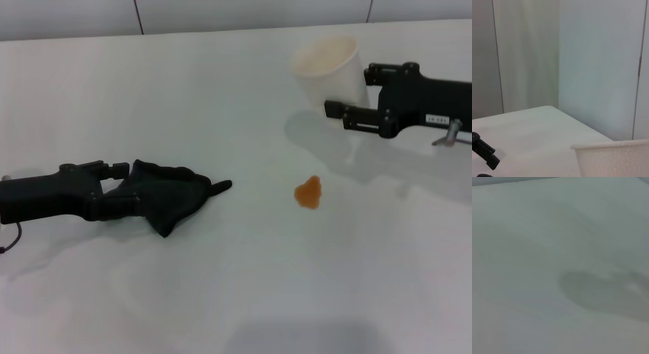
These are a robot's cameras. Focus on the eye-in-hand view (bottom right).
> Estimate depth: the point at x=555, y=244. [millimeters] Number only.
506
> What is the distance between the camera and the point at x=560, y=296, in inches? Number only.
16.4
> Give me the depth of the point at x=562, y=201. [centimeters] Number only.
63.8
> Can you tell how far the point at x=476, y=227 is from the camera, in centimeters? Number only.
47.0
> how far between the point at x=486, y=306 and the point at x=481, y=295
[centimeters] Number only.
1.4
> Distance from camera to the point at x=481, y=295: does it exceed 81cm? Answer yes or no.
No.
